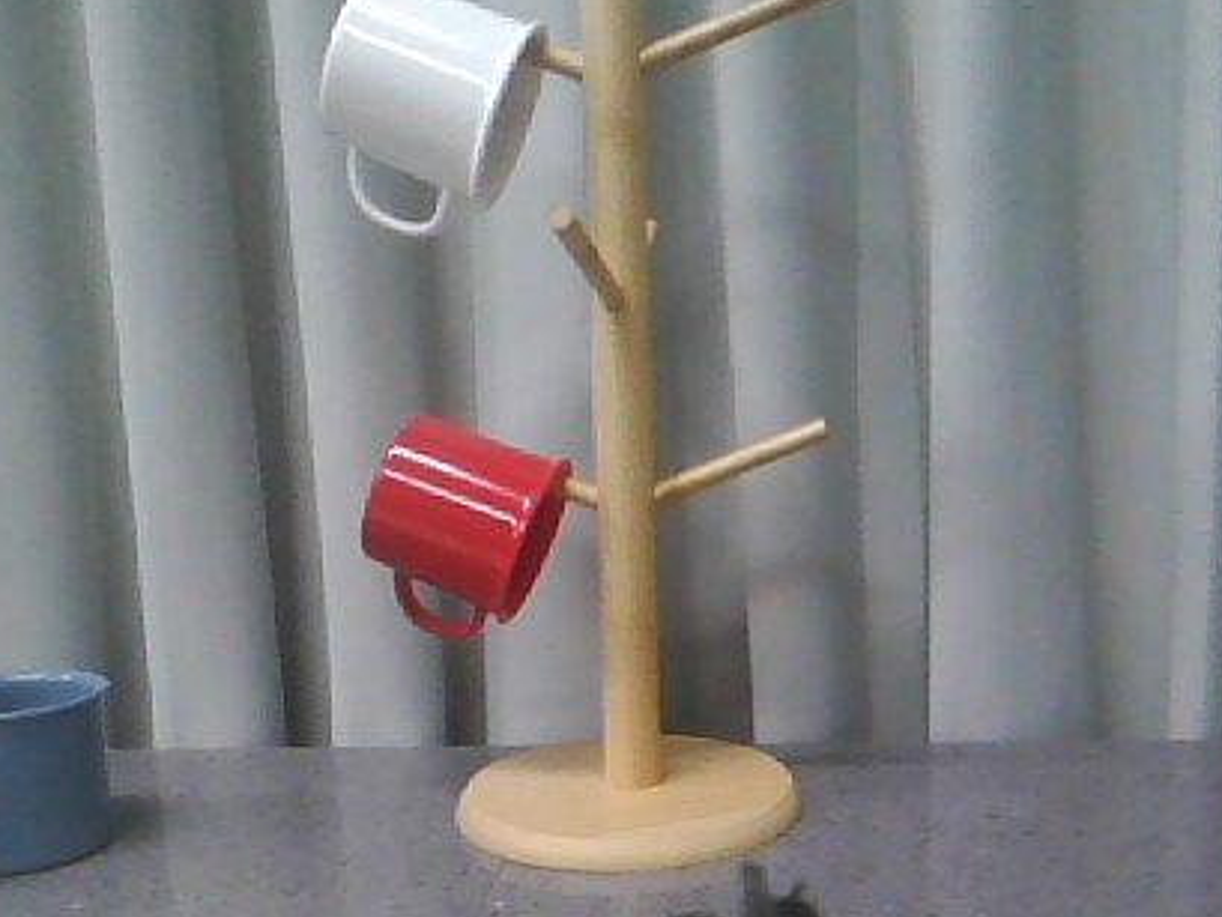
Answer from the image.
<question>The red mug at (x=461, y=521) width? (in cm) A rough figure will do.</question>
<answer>8 centimeters.</answer>
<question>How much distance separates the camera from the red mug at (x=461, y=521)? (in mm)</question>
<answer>593 millimeters.</answer>
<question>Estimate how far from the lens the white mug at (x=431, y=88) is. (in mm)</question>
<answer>539 millimeters.</answer>
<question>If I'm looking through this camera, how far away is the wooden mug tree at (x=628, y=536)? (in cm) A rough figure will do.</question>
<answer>61 centimeters.</answer>
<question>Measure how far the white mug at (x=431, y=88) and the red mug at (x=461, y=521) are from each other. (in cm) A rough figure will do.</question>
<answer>16 centimeters.</answer>
